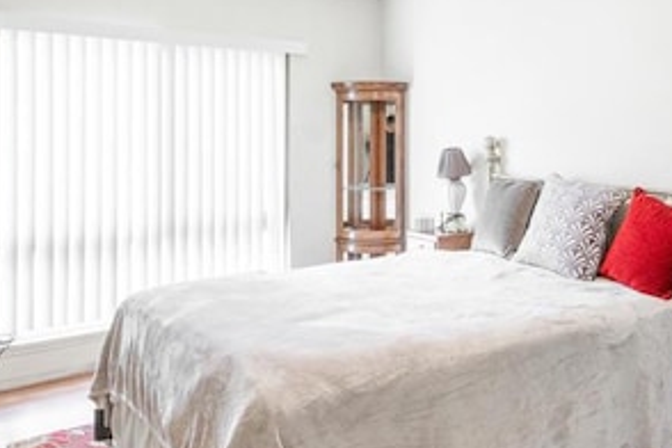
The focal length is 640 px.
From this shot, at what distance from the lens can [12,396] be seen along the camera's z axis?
13.8 ft

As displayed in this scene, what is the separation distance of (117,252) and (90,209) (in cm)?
33

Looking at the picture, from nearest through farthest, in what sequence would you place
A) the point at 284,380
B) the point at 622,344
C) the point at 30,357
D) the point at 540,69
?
the point at 284,380 < the point at 622,344 < the point at 540,69 < the point at 30,357

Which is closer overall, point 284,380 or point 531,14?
point 284,380

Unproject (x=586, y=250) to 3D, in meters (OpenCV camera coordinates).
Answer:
(1.21, 0.13, 2.93)

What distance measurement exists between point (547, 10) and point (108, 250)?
315cm

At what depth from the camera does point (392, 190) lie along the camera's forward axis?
4938 millimetres

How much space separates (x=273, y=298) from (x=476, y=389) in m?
1.01

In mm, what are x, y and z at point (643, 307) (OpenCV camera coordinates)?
(1293, 359, 2532)

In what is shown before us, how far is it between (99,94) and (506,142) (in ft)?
8.45

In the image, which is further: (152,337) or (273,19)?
(273,19)

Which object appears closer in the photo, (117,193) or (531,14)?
(531,14)

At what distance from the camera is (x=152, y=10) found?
14.5 feet

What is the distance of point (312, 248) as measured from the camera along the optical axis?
16.9ft

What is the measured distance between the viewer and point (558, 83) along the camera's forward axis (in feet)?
11.6

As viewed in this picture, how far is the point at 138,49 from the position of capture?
4451mm

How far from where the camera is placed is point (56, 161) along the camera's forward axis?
172 inches

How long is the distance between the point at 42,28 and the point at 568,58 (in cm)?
308

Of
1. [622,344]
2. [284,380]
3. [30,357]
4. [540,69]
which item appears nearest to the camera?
[284,380]

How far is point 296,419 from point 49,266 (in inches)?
119

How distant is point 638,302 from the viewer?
101 inches

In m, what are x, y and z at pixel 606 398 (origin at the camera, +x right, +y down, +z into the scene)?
(1.04, 0.67, 2.36)

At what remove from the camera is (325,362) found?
202 cm
